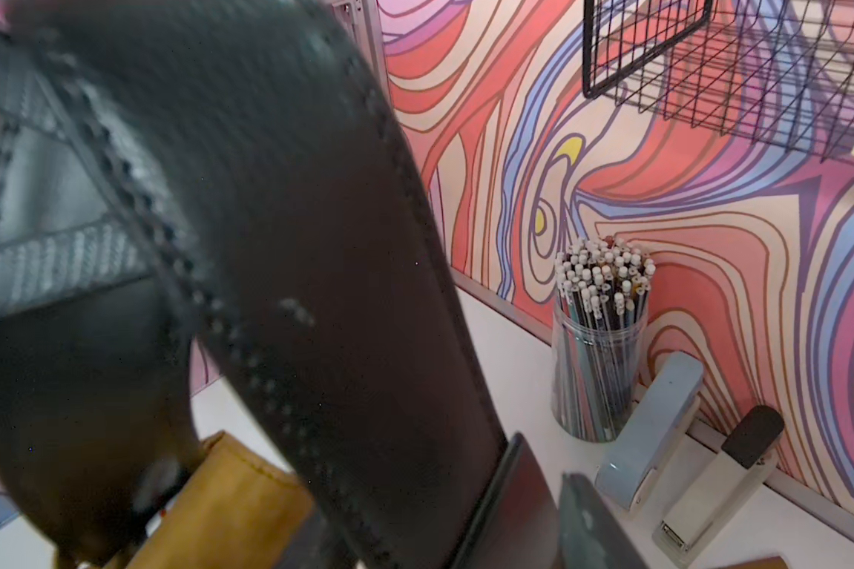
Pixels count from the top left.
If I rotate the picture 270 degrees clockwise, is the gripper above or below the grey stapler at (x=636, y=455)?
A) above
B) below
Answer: B
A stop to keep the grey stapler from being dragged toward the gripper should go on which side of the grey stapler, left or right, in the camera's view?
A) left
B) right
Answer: A
